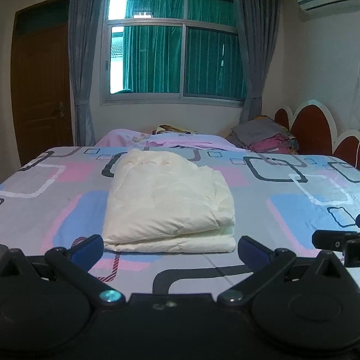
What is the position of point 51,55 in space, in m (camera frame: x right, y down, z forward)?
(-1.330, -1.326, 1.557)

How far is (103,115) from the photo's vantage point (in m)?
2.015

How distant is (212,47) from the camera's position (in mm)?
1898

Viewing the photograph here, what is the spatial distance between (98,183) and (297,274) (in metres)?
0.580

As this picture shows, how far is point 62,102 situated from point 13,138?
0.848 metres

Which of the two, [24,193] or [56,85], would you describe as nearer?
[24,193]

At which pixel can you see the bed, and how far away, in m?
(38, 199), 0.476 m

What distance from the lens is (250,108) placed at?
210.9 cm

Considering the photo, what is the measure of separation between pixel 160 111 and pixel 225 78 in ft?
2.669

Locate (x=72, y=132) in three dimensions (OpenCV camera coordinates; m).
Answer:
(-1.148, -0.516, 1.979)

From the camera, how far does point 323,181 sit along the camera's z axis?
71.2 cm

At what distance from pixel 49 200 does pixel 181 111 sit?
6.103ft

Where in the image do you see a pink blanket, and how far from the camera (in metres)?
(176, 140), 1.118 metres

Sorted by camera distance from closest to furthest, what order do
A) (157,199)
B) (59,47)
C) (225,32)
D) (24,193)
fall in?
(157,199)
(24,193)
(59,47)
(225,32)

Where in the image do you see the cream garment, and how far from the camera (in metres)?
(168, 205), 0.393 metres

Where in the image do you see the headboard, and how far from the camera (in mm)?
(312, 130), 1557 mm

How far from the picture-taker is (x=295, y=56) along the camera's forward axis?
1.675 meters

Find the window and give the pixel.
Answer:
[176, 58]

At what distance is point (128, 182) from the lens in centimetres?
46.2

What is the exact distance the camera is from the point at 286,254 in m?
0.086

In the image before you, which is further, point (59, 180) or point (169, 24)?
point (169, 24)

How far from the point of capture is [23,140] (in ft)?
6.292
